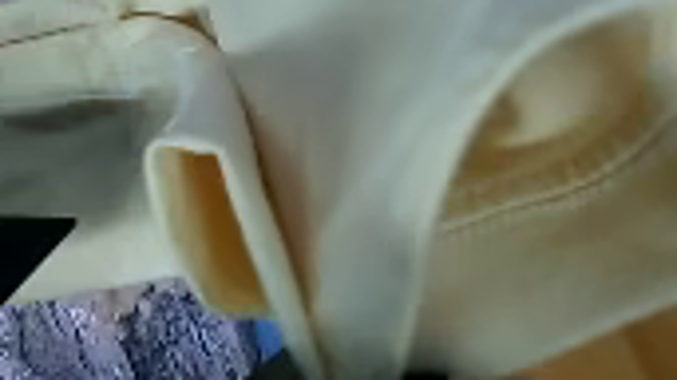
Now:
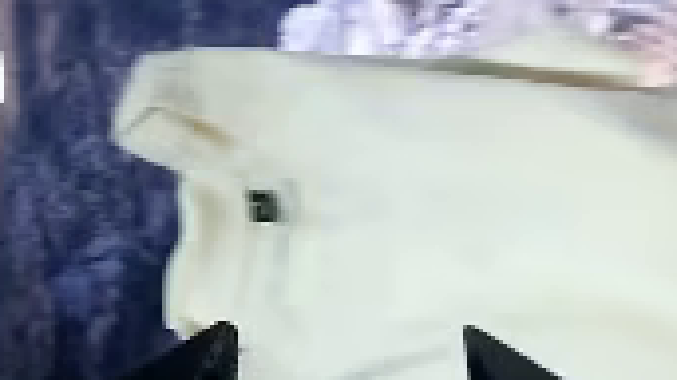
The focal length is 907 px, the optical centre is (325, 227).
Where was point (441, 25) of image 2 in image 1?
out of view
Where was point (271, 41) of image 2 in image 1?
out of view
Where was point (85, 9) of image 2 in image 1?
out of view
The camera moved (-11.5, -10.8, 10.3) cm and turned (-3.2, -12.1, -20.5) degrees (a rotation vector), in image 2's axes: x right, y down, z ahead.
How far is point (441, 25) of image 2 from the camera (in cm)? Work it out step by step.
Match in image 1: out of view, so can't triangulate
Depth ≈ 38.5 cm
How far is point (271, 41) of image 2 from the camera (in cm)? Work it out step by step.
Match in image 1: out of view, so can't triangulate
Depth ≈ 43.4 cm
